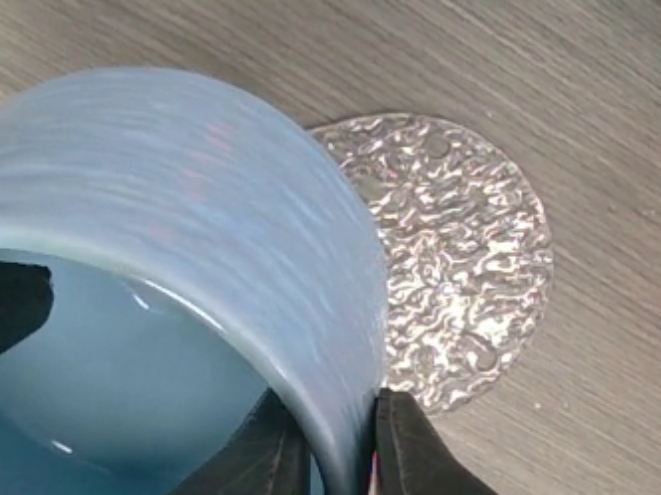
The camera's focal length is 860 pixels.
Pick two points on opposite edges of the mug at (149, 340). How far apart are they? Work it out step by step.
Actual span ≈ 8.5 cm
Opposite edges: (65, 455), (304, 132)
Apparent span = √((304 − 65)² + (455 − 132)²) = 402 px
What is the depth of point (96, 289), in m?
0.177
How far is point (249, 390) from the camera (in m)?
0.183
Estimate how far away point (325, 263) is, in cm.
13.9
